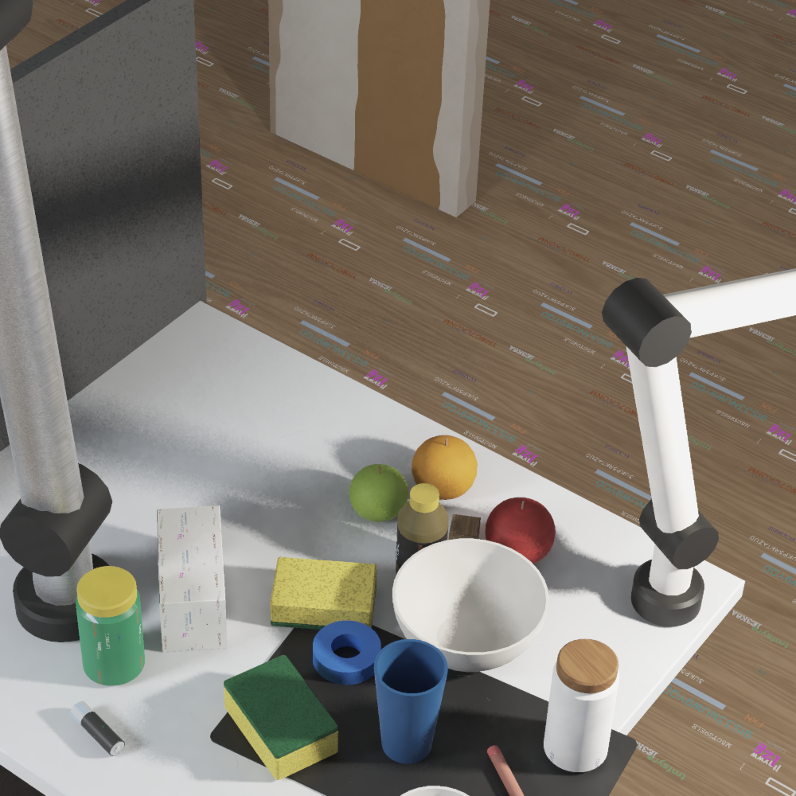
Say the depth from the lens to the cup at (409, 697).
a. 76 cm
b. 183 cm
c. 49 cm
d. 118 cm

b

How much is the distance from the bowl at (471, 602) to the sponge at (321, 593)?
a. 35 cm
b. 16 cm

b

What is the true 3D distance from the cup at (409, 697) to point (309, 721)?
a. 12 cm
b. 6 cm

a

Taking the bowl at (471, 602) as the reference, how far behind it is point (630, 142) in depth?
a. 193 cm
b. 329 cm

a

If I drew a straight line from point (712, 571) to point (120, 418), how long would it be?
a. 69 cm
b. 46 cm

a

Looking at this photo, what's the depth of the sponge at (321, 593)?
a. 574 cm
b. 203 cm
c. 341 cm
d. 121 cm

b

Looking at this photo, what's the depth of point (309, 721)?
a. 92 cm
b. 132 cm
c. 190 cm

c

